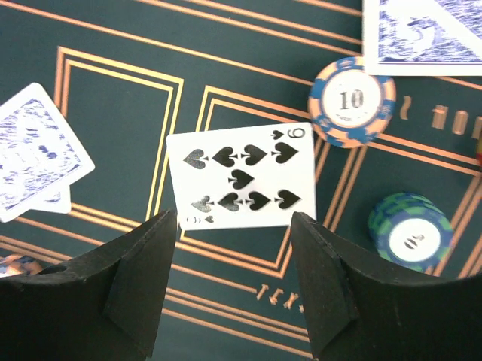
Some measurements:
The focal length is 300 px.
[INFO] lens-to-orange-outlined box near 235,257 distance: 200 mm
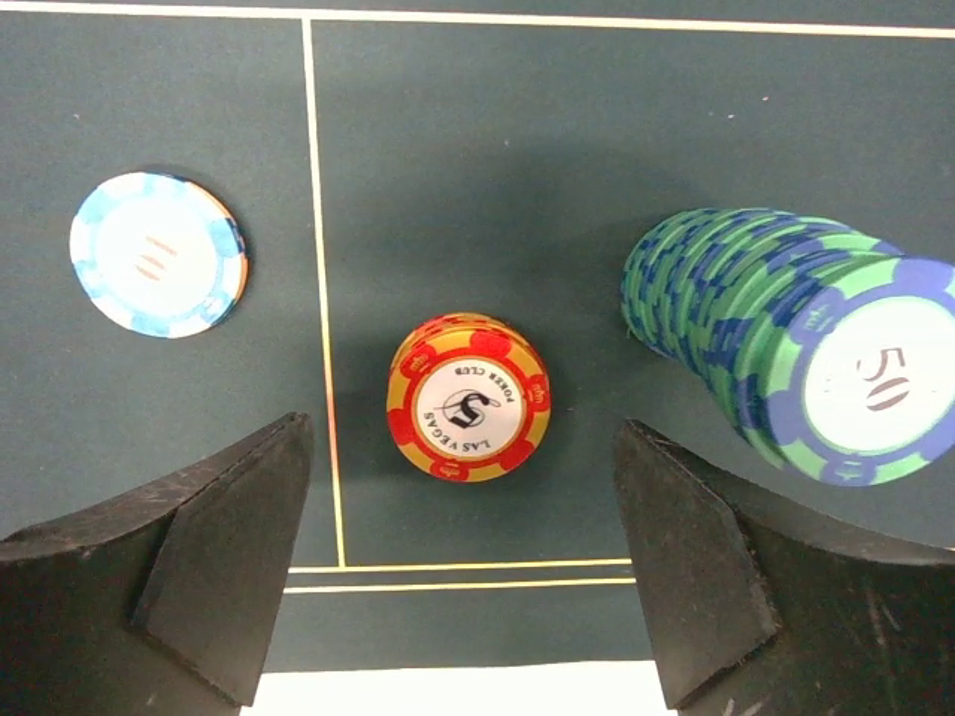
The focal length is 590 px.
[INFO] lens-to-pale-blue chip distance: 141 mm
